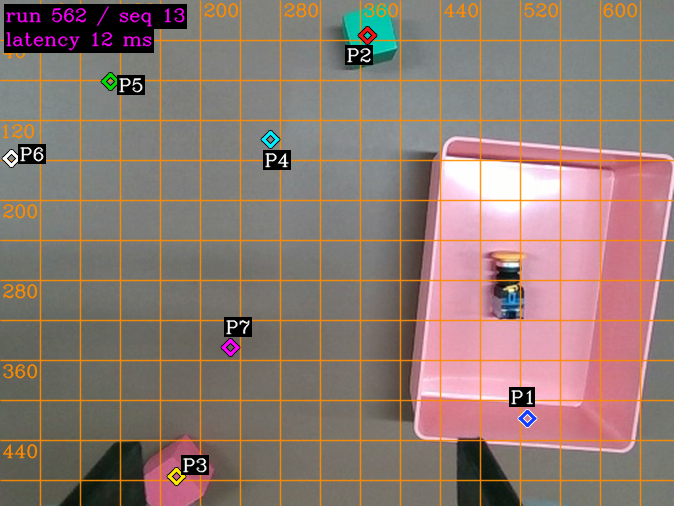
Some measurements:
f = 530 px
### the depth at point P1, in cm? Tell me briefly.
Close to 63.9 cm.

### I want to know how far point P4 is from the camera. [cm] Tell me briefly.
Roughly 63.0 cm.

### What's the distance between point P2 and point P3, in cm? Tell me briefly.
Best guess: 54.4 cm.

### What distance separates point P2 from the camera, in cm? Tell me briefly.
It's roughly 57.2 cm from the lens.

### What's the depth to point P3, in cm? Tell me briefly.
About 61.7 cm from the camera.

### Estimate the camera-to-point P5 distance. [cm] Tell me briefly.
Its depth is about 61.9 cm.

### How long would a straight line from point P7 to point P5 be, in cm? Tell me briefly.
Just about 34.7 cm.

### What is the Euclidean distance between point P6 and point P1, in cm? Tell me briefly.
roughly 69.2 cm

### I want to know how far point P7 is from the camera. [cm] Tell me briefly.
It's roughly 66.1 cm from the lens.

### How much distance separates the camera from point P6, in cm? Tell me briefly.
It's roughly 62.9 cm from the lens.

